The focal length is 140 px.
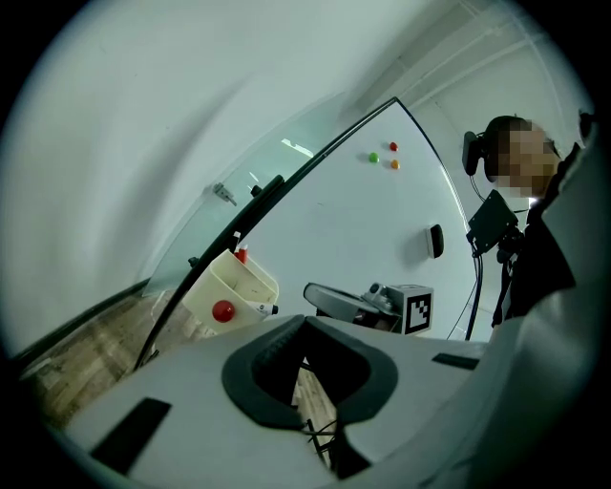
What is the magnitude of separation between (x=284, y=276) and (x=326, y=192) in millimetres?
206

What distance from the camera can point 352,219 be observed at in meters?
0.328

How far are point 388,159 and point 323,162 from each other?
0.663 ft

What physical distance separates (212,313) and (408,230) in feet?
1.611

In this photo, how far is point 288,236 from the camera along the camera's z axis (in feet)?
0.984

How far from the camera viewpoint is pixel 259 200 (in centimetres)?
26.9

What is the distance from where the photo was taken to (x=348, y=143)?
12.31 inches

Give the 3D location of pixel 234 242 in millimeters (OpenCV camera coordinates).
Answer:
(-118, -2, 228)

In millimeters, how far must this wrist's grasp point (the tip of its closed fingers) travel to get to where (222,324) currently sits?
160

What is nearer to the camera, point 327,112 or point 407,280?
point 407,280

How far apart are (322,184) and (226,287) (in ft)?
0.894

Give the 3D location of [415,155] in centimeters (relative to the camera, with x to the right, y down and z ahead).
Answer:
(36.8, -29.3, 36.4)

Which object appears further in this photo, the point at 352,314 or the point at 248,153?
the point at 248,153

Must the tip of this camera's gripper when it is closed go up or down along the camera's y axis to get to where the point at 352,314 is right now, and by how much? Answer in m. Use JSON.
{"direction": "down", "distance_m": 0.037}

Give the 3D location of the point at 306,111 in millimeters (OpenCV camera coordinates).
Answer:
(17, -1088, 940)

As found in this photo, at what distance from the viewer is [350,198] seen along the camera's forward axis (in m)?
0.323

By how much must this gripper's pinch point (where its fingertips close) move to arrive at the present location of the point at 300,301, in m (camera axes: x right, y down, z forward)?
(-0.019, 0.079, 0.205)

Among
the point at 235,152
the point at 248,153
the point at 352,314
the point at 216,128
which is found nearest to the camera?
the point at 352,314

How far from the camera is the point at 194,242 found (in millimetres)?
861

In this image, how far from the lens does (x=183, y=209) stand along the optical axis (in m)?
0.701

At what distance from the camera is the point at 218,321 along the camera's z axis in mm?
164

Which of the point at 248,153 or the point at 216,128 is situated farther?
the point at 248,153

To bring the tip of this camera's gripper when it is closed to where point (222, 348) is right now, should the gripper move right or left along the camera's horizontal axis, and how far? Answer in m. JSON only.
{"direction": "left", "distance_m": 0.050}

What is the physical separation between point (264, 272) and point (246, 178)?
87.1 cm

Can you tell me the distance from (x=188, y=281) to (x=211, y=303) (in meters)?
0.137

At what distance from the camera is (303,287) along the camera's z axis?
12.35 inches

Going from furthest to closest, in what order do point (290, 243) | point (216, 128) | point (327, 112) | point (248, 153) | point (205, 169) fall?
1. point (327, 112)
2. point (248, 153)
3. point (205, 169)
4. point (216, 128)
5. point (290, 243)
